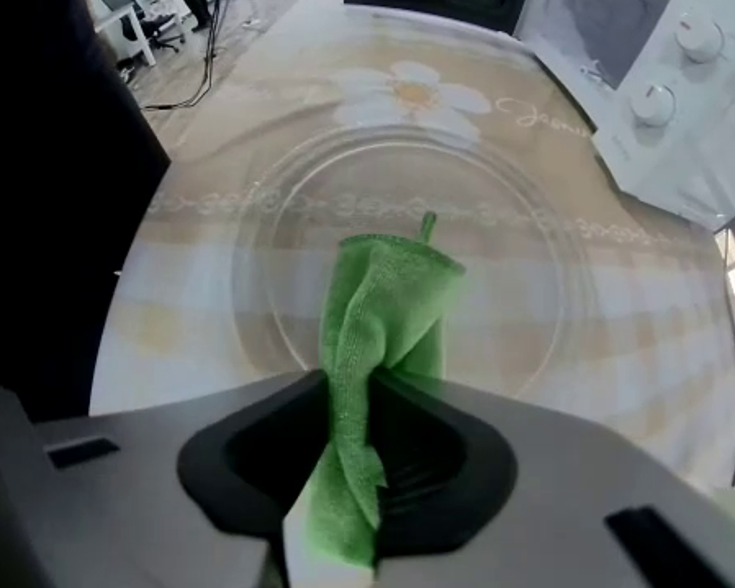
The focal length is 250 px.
camera to the green cloth seen at 383,312 distance pls
Give it in meters. Roughly 0.111 metres from the viewpoint.
whats closer to the camera the spot at 498,218 or the spot at 534,356 The spot at 534,356.
Does the spot at 346,405 or the spot at 249,104 sit farther from the camera? It would be the spot at 249,104.
Which of the spot at 470,176 or the spot at 464,316 is the shorter distance from the camera? The spot at 464,316 is nearer.
Tell me the distance from the camera to the spot at 362,166. Give it in meters. The depth is 0.170 metres.
How far is the green cloth seen at 383,312 to the spot at 498,218? Give it in meters. I'd say 0.121 metres.
How far apart are the spot at 470,176 and the spot at 346,405 in real space, point to point? Give it in meters. They're about 0.182 metres apart.
